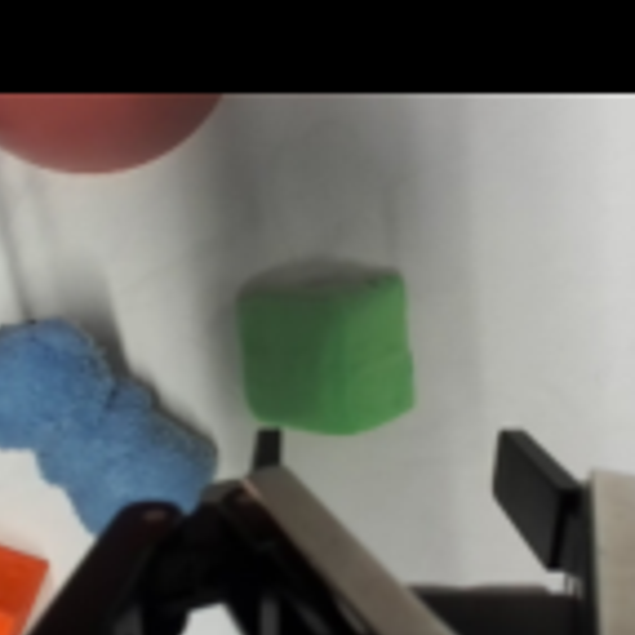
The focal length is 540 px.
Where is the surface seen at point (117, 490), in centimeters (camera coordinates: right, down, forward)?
(-10.2, 8.9, 26.2)

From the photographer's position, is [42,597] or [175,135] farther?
[42,597]

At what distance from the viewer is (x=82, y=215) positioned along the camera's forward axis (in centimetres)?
29.5

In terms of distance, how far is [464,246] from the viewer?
32.8cm

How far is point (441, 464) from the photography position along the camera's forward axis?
34.5 cm

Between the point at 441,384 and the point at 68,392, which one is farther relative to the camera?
the point at 441,384

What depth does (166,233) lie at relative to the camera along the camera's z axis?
11.90 inches

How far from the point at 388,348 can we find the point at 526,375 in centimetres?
10.1

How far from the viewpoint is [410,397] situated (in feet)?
1.082

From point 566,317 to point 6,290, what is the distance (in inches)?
12.99

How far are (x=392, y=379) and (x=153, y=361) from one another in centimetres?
14.0

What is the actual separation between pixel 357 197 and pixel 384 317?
70mm

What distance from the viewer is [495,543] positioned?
357 millimetres

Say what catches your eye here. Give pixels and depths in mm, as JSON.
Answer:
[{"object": "green triangle", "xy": [326, 344], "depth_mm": 278}]

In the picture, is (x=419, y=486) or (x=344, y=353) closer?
(x=344, y=353)

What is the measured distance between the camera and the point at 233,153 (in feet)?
0.992

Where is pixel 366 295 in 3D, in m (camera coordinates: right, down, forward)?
(0.026, -0.011, 0.293)

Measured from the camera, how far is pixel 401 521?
1.134ft
